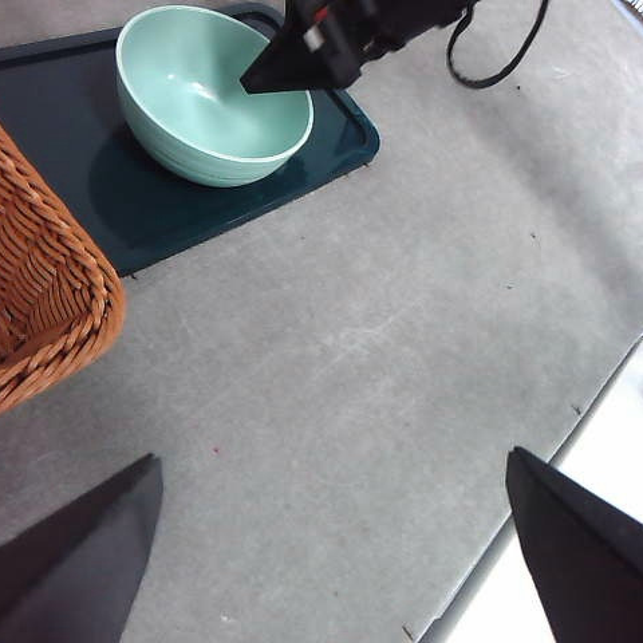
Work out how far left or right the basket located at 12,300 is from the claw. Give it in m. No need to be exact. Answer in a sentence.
In the left-right direction, the basket located at 12,300 is displaced from the claw by 0.16 meters to the left.
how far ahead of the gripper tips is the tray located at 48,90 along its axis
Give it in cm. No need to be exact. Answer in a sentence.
The forward distance from the fingertips along the tool axis to the tray located at 48,90 is 30 centimeters.
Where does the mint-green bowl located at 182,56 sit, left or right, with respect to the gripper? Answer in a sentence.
To bring the tool in line with the mint-green bowl located at 182,56, nudge it left.
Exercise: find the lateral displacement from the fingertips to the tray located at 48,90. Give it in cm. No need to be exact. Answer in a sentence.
The lateral offset of the tray located at 48,90 from the gripper fingertips is 18 centimeters to the left.
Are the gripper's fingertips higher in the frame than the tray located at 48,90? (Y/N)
N.
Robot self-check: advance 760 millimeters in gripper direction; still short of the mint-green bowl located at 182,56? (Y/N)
N.
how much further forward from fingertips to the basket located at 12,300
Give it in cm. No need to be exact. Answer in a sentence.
The fingertips would come level with the basket located at 12,300 after a forward move of 18 centimeters.
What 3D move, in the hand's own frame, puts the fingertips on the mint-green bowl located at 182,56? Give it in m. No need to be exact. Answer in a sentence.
Measured from the fingertips in the gripper frame, the mint-green bowl located at 182,56 lies 0.10 meters to the left, 0.09 meters up and 0.34 meters forward.
